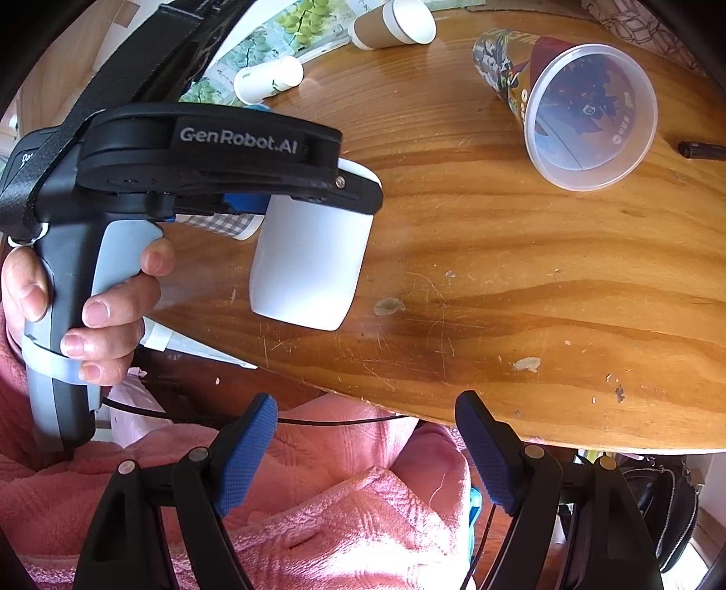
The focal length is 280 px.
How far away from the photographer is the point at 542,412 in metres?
0.110

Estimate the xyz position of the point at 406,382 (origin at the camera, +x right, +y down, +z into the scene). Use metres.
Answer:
(0.021, 0.033, 0.147)

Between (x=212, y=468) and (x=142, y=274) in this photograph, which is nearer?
(x=212, y=468)

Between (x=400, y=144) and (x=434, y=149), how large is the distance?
28 millimetres

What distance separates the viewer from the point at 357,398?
16.0 centimetres

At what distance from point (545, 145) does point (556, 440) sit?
161 millimetres

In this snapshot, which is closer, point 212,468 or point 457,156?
point 212,468

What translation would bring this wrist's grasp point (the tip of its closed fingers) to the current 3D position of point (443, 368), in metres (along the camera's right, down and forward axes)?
(0.038, -0.012, 0.010)

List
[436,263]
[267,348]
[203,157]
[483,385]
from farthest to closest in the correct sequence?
1. [267,348]
2. [436,263]
3. [483,385]
4. [203,157]

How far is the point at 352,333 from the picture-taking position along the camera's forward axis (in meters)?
0.168

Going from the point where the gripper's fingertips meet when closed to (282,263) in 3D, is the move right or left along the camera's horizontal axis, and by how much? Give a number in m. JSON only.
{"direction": "left", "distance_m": 0.042}

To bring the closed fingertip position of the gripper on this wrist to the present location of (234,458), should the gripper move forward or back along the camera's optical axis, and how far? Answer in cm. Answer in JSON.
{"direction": "back", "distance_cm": 5.7}

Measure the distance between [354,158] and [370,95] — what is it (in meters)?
0.090

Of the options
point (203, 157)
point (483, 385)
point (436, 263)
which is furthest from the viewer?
point (436, 263)

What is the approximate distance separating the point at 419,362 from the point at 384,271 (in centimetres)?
5.7

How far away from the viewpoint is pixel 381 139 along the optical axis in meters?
0.186

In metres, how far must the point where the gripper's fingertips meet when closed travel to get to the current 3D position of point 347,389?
0.036

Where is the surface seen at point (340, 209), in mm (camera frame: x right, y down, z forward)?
(-13, -54, 129)

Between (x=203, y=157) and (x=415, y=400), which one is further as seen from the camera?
(x=415, y=400)

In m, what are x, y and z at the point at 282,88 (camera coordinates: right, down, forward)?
(-0.117, -0.321, 0.275)

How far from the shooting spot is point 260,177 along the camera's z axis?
0.069m

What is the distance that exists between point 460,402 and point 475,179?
128mm

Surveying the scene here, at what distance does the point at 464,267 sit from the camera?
0.142 metres

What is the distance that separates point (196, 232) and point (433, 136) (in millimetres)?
311

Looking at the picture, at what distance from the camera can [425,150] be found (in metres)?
0.165

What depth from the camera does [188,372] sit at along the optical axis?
5.314 ft

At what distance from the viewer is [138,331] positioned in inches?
3.58
